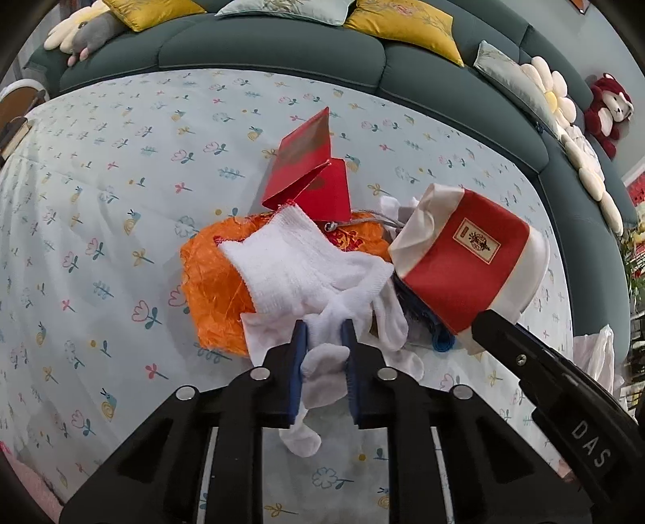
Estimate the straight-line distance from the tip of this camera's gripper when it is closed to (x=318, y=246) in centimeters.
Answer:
4.3

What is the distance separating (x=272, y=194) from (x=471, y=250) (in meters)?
0.125

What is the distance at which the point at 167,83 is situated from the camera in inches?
8.82

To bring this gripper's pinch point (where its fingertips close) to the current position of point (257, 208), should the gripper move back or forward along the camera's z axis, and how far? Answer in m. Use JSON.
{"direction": "forward", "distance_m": 0.045}

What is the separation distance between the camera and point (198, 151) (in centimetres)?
18.6

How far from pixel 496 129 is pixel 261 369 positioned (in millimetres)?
882

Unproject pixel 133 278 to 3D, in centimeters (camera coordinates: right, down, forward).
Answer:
(-13.1, 1.1, 13.4)

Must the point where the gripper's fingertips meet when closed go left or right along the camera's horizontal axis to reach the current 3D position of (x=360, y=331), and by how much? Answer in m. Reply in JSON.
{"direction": "right", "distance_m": 0.019}

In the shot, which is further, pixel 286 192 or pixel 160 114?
pixel 160 114

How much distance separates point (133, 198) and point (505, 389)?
35.9cm

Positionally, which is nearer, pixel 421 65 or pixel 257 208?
pixel 257 208

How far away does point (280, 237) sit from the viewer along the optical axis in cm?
12.5

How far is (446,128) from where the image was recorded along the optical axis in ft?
0.940

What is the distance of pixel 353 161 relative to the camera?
0.703ft

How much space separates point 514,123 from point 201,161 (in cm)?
92.1

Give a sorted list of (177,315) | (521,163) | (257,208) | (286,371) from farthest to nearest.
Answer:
(521,163) → (257,208) → (177,315) → (286,371)

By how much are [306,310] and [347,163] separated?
149 mm

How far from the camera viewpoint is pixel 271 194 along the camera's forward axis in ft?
0.503

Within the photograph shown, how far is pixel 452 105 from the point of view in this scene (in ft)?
1.792

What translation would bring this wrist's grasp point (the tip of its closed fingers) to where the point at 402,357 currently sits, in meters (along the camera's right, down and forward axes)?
(0.051, 0.026, 0.014)

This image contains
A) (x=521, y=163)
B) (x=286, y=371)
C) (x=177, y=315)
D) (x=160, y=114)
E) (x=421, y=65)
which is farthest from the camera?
(x=521, y=163)

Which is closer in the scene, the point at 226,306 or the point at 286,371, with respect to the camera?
the point at 286,371

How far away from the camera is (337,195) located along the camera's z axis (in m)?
0.176

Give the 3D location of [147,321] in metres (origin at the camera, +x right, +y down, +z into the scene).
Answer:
(-0.113, 0.038, 0.127)

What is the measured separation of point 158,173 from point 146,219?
0.158ft

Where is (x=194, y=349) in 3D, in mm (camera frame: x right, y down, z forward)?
(-78, 53, 129)

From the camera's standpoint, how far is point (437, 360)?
15.6 cm
